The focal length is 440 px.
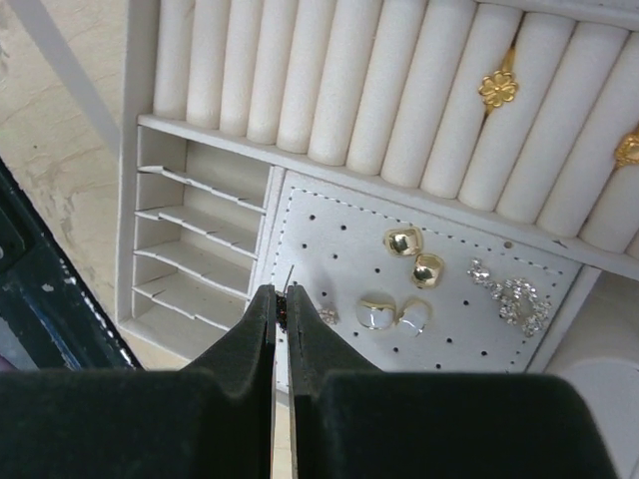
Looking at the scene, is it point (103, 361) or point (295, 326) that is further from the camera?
point (103, 361)

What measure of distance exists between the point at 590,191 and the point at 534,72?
0.040 m

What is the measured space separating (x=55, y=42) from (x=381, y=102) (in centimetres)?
23.3

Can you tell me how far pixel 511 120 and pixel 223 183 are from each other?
12.5 centimetres

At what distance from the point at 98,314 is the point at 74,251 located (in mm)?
53

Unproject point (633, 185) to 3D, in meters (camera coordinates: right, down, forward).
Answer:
(0.091, -0.016, 0.133)

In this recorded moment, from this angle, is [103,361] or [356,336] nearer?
[356,336]

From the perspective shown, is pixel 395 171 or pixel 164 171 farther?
pixel 164 171

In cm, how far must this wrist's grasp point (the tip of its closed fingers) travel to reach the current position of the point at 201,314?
6.3

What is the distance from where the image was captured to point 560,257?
0.140 meters

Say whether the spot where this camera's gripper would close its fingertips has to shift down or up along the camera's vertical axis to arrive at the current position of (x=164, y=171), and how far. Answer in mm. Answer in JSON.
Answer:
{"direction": "up", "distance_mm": 46}

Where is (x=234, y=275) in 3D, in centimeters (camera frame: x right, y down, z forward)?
(-3.8, 1.6, 19.1)

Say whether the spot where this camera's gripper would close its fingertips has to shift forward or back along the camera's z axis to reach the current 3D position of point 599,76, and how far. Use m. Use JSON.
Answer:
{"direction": "back", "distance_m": 0.022}

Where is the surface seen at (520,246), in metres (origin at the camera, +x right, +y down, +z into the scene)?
(0.064, 0.002, 0.143)

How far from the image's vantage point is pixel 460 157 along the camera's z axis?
5.71 inches

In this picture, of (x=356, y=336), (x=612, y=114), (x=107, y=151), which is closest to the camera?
(x=612, y=114)

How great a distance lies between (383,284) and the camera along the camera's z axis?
0.161m

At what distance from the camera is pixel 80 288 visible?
1.076 ft

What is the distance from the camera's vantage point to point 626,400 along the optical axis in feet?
0.454

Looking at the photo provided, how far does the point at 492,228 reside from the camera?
0.141 metres

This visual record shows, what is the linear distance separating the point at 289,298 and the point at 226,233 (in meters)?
0.073

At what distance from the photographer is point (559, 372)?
14.2 centimetres

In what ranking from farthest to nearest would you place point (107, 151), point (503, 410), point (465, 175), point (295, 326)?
1. point (107, 151)
2. point (465, 175)
3. point (295, 326)
4. point (503, 410)

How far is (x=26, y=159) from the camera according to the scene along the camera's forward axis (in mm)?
303

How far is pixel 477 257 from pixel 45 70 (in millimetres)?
287

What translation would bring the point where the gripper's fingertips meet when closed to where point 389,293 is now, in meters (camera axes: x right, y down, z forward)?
(0.039, 0.002, 0.012)

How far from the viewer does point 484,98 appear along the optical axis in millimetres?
137
